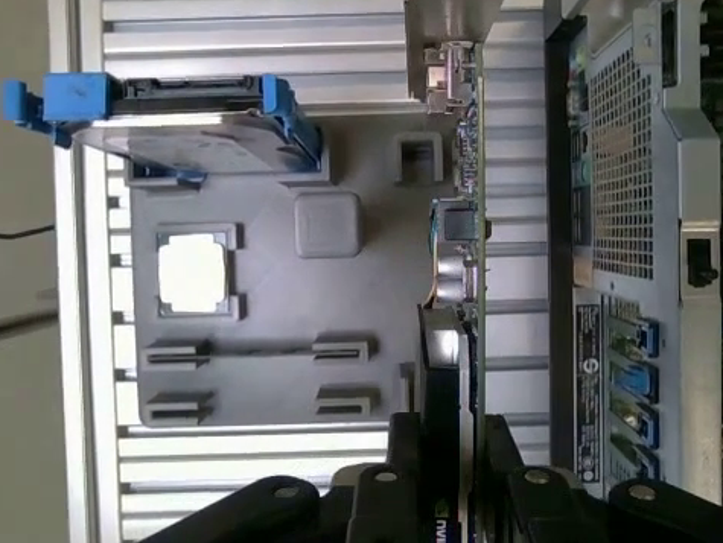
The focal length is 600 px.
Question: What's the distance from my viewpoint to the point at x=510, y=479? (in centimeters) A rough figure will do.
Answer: 12cm

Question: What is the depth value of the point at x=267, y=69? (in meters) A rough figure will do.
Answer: 0.41m

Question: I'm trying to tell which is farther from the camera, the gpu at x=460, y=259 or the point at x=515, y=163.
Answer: the point at x=515, y=163

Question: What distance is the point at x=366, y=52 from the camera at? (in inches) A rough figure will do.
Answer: 16in

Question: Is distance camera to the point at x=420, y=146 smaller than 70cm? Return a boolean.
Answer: true

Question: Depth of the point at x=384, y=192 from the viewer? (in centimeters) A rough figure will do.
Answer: 40cm

